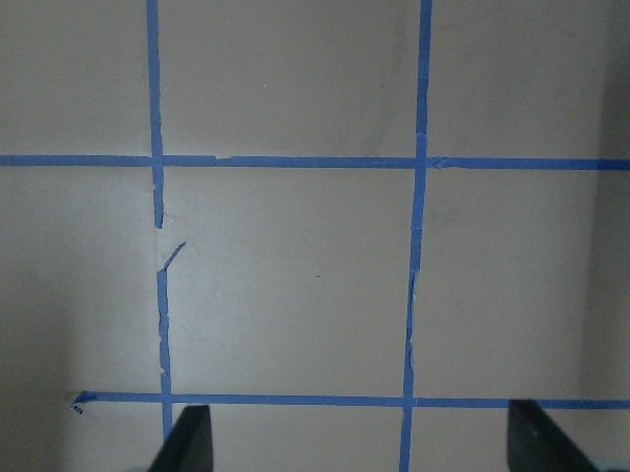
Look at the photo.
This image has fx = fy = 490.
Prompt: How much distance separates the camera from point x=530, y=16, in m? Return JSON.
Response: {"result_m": 0.426}

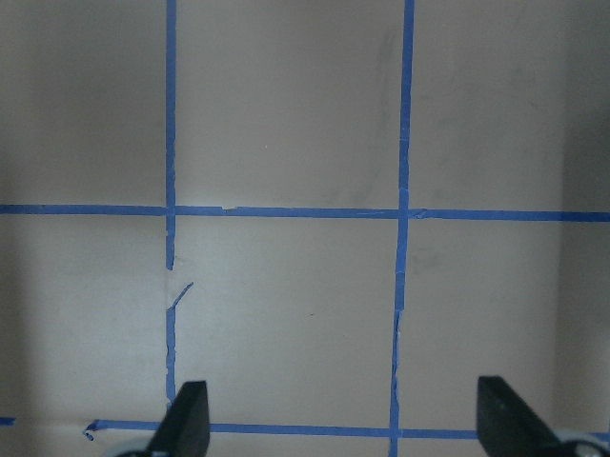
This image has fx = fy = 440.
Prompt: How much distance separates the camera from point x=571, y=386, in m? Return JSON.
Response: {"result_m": 0.477}

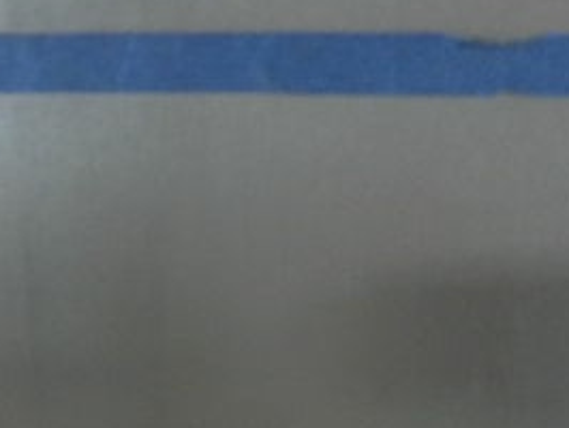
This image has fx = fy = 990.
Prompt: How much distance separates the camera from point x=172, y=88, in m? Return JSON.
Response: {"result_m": 0.178}

